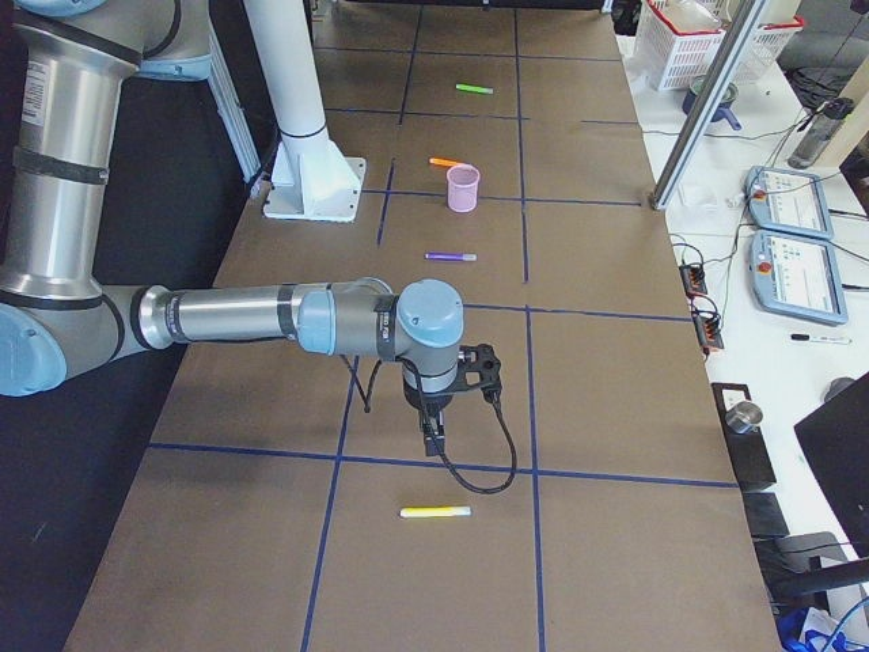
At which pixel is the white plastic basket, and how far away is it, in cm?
(676, 38), 179.8 cm
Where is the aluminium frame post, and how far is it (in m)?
(660, 198), 1.411 m
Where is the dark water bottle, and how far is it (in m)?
(818, 129), 1.648 m
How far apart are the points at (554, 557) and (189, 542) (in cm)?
67.6
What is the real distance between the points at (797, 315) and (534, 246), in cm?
72.9
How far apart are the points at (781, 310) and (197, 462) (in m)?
1.489
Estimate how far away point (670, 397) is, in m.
1.103
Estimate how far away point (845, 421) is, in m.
0.883
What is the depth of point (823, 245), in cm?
145.9
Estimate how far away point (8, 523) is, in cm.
80.6
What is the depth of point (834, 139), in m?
1.642
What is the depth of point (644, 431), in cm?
105.8
